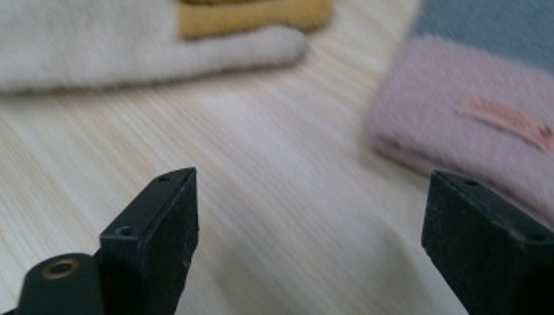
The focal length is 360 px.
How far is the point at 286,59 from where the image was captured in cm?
15.0

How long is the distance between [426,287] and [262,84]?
94 mm

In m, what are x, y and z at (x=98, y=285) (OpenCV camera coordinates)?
(-0.029, 0.021, 0.057)

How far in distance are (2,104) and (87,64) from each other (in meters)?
0.04

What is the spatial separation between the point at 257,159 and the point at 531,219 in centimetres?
8.5

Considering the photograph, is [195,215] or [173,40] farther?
[173,40]

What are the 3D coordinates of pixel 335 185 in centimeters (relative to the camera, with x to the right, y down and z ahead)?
(2.0, 1.0, 12.6)

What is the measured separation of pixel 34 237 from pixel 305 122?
0.10 metres

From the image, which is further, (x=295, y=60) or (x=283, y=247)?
(x=295, y=60)

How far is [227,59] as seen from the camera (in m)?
0.15

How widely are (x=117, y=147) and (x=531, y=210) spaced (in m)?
0.14

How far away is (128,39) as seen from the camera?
144mm

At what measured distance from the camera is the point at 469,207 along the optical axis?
0.07 metres

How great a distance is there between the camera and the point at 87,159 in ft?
0.43

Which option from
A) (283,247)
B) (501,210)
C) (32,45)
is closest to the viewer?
(501,210)

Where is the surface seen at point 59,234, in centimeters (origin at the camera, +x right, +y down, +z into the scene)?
(-7.2, 2.5, 11.8)

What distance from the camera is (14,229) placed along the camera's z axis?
0.12 metres

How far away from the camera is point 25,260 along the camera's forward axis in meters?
0.11

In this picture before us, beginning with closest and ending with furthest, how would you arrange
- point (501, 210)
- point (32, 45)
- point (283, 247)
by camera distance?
point (501, 210) → point (283, 247) → point (32, 45)

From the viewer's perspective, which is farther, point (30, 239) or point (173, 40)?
point (173, 40)

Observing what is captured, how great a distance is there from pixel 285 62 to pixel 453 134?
7.1 centimetres

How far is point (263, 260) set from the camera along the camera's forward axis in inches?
4.49

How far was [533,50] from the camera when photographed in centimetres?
13.5
